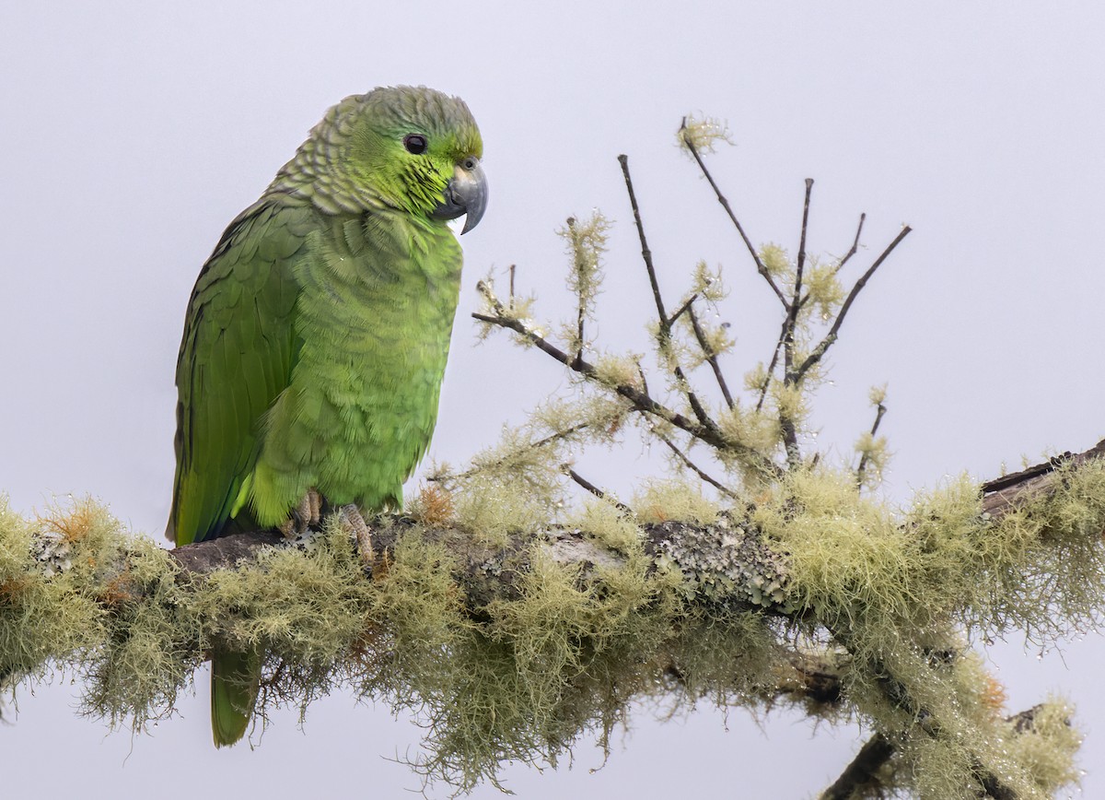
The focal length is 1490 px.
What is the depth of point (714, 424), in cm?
73.3
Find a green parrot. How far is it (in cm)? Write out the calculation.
Position in the image: (326, 335)
Edges: (215, 741), (419, 87)
Apparent size = sqrt((419 - 215)^2 + (741 - 87)^2) = 685 px
Physical size: about 31.1 cm
Depth = focal length * physical size / apparent size = 1490 * 31.1 / 685 = 67.6 cm
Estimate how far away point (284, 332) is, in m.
0.665
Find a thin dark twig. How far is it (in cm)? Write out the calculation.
Position in the image: (624, 387)
Edges: (476, 286), (779, 474)
Apparent size = sqrt((779 - 476)^2 + (474 - 286)^2) = 357 px
Physical size: about 17.5 cm
Depth = focal length * physical size / apparent size = 1490 * 17.5 / 357 = 73.0 cm
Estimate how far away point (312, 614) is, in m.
0.586
